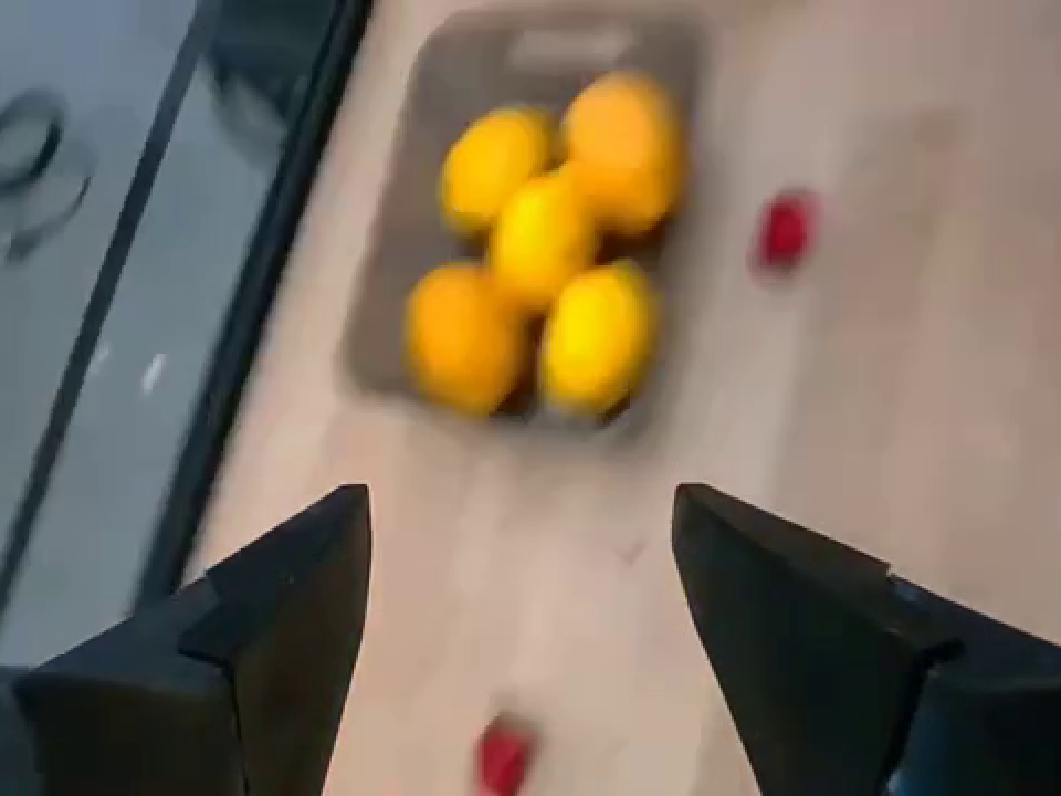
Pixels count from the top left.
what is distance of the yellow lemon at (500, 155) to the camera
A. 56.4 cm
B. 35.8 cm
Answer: B
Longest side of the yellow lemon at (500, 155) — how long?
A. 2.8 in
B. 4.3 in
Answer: A
